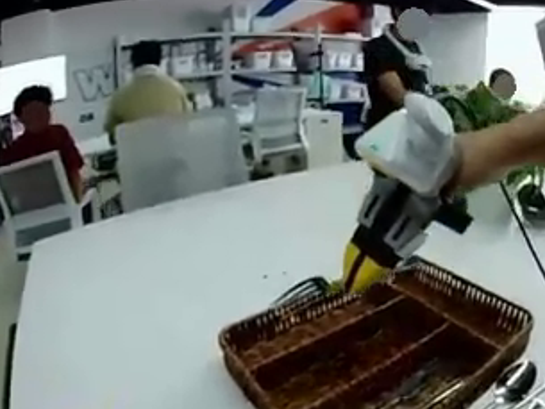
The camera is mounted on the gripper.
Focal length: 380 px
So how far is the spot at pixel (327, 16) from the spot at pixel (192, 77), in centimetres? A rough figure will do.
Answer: 223 centimetres
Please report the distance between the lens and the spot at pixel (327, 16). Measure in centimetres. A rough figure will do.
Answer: 521 centimetres
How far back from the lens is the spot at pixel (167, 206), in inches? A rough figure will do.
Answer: 42 inches
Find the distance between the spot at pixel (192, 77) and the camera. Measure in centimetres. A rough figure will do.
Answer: 479 centimetres
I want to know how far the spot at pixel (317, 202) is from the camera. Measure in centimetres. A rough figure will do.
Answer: 101 centimetres
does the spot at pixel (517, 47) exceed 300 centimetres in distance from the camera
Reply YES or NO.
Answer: YES
